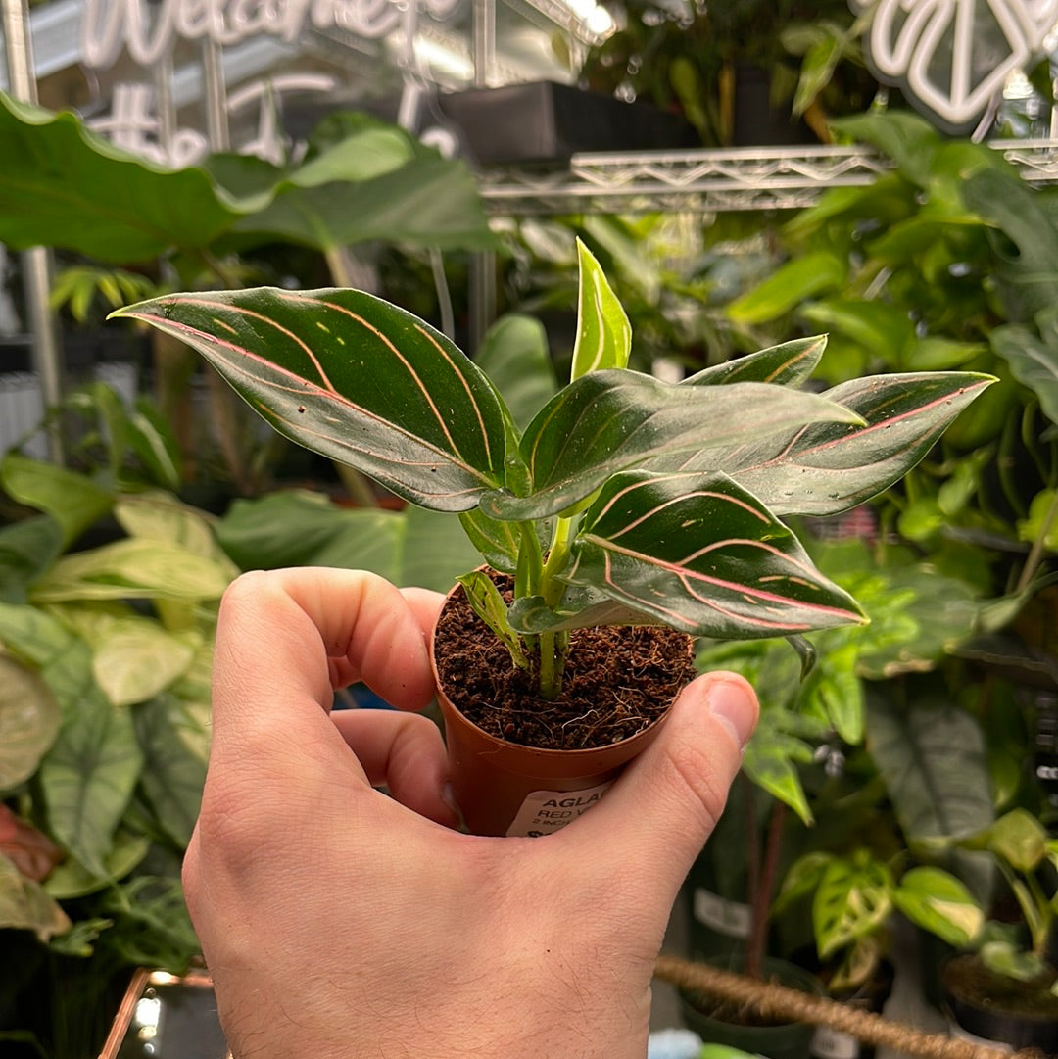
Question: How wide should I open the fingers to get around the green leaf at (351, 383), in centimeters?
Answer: 3.1 cm

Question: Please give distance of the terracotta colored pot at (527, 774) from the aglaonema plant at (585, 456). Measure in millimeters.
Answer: 86 mm

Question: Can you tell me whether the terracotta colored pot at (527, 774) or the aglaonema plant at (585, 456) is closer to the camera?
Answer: the aglaonema plant

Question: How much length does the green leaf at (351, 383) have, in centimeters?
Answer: 8.0 cm

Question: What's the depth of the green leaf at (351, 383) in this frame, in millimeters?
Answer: 257 mm

